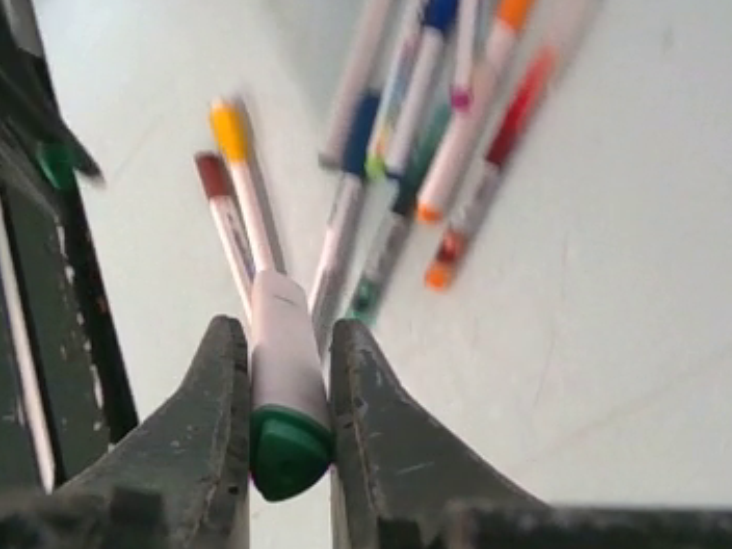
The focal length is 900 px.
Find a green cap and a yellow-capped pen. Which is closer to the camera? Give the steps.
Green cap: pixel (290, 437), depth ≈ 11.3 cm
Yellow-capped pen: pixel (229, 119), depth ≈ 47.4 cm
Comparison: 11.3 < 47.4
Closer to the camera: green cap
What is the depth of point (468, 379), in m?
0.38
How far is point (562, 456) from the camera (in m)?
0.35
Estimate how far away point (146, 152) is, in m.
0.52
